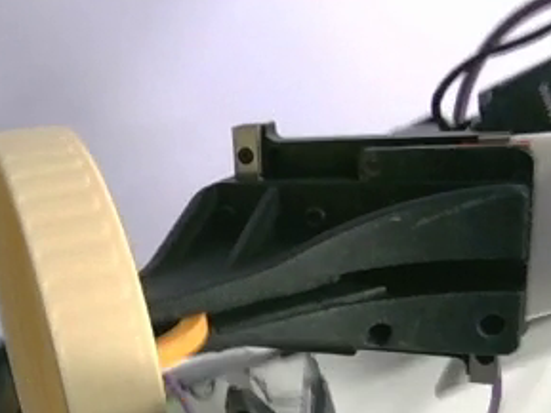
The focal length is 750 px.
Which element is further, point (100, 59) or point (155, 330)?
point (100, 59)

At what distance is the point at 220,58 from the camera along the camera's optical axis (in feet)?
2.65

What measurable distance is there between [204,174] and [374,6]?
0.25 m

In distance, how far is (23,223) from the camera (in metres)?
0.14

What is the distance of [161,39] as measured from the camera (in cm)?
78.5

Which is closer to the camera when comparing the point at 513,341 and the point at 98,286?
the point at 98,286

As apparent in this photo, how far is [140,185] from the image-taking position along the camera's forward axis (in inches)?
33.68

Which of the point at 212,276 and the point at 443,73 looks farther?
the point at 443,73

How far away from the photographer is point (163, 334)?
0.637 feet

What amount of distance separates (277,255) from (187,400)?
87.7cm

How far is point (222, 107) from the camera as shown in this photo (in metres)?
0.83

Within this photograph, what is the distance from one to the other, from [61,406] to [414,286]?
12.0 centimetres

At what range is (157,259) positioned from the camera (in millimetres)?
219

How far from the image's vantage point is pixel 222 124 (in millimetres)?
841

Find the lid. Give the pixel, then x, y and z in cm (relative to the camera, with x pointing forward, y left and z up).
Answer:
(84,345), at (13.8, 3.6, -2.6)

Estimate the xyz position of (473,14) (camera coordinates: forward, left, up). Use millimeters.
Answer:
(839, -197, 193)

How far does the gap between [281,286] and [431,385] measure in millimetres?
1033

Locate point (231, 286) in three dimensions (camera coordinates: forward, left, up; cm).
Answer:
(20.2, 1.2, -2.2)
